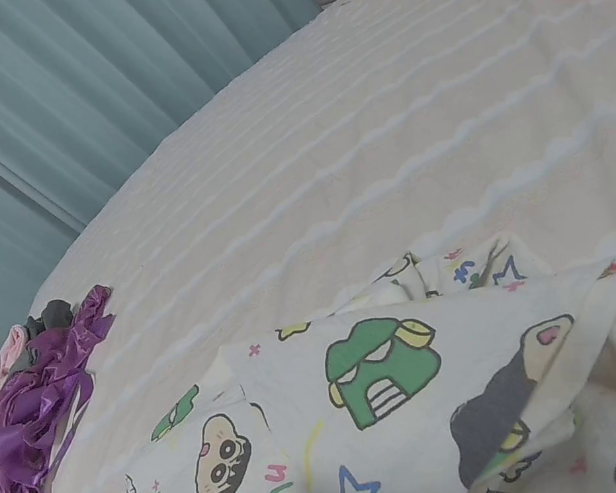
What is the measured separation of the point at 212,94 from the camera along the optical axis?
1.365 meters

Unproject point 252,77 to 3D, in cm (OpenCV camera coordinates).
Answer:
(-15.0, -46.8, 92.6)

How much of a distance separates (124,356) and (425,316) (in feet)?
1.186

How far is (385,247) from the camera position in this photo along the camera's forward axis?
8.87 inches

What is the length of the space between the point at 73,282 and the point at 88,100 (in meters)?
0.822

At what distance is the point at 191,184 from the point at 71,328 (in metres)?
0.327

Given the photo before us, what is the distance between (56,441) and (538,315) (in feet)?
1.771

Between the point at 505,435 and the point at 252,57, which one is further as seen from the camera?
the point at 252,57

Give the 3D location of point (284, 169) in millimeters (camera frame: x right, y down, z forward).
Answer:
(-26, -87, 391)

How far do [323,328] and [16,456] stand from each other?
1.578ft

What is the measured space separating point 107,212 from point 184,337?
94.0 centimetres

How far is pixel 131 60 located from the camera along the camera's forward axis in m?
1.200

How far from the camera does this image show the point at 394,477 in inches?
3.34

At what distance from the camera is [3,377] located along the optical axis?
0.436m

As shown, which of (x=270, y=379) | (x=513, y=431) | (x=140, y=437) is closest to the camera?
(x=513, y=431)

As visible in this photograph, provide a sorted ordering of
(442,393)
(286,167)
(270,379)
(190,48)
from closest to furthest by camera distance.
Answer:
(442,393) → (270,379) → (286,167) → (190,48)

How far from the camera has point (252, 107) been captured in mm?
676

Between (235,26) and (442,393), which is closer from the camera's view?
(442,393)

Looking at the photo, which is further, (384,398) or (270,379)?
(270,379)

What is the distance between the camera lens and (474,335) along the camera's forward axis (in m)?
0.103

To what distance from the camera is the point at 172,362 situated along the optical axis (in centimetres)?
28.6

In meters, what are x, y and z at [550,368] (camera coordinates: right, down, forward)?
(0.068, 0.030, 0.078)

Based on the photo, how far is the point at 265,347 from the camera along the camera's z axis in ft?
0.545
